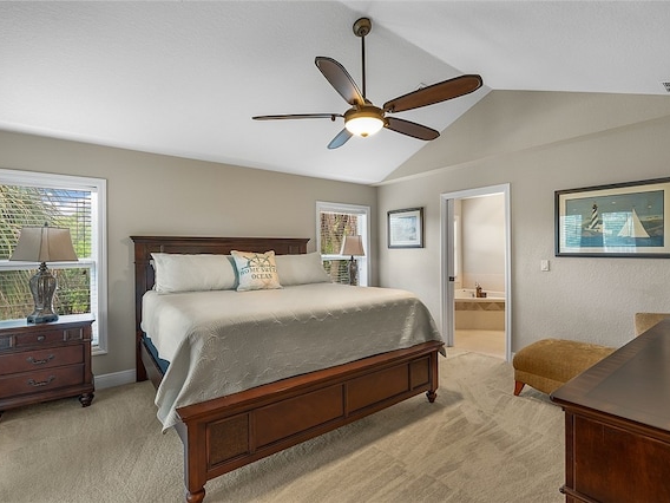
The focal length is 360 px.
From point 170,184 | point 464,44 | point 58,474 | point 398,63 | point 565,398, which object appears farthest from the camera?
point 170,184

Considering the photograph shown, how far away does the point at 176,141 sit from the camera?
3597 mm

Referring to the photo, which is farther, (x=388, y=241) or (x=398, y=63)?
(x=388, y=241)

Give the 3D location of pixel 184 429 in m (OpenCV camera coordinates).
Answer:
(-0.77, 0.91, 1.86)

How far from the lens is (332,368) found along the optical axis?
2.40 m

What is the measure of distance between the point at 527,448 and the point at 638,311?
1879 mm

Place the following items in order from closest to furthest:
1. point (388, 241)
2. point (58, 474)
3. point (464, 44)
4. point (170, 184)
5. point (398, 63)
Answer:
point (58, 474), point (464, 44), point (398, 63), point (170, 184), point (388, 241)

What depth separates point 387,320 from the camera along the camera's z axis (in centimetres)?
278

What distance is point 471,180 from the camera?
4503 millimetres

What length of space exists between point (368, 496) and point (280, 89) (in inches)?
120

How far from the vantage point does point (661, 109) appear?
113 inches

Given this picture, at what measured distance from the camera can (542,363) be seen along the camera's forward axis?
2915 mm

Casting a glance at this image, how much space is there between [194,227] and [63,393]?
190cm

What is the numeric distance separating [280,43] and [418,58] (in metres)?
1.23

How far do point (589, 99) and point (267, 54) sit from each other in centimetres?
295

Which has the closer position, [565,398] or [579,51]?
[565,398]

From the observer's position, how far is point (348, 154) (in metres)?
4.50

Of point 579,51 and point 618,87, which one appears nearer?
point 579,51

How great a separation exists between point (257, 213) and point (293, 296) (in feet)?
6.51

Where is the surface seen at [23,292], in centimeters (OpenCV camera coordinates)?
(-278, 36, 326)

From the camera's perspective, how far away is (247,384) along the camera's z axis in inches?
80.9

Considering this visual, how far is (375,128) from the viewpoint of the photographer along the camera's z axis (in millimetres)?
2367

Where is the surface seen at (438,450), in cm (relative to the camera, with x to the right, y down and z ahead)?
(67, 129, 231)
